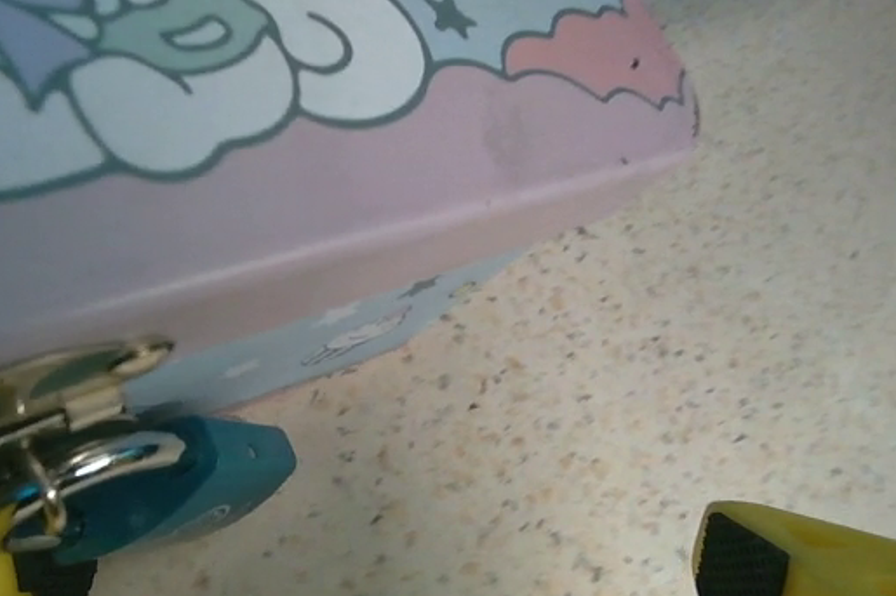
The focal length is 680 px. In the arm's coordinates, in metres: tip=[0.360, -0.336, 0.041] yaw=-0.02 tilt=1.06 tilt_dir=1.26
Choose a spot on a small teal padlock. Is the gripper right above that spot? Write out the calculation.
Small teal padlock: at (197, 483)
Going straight down, the gripper lands at: (314, 561)
Offset right in the image ≈ -0.028 m
Offset up in the image ≈ 0.002 m
Image right, in the arm's axes = (cos(yaw), sin(yaw)) = (cos(-0.02), sin(-0.02)) = (1.000, -0.020)
Image up, in the arm's axes = (-sin(yaw), cos(yaw)) = (0.020, 1.000)
Move = offset right × image right + offset up × image up = -0.028 × (1.000, -0.020) + 0.002 × (0.020, 1.000) = (-0.028, 0.003) m
Goal = tip + move = (0.360, -0.336) + (-0.028, 0.003) = (0.332, -0.333) m
Length of the move = √((-0.028)² + 0.003²) = 0.028 m
Lined up (within 0.02 m)? 0.028 ≥ 0.02, so no
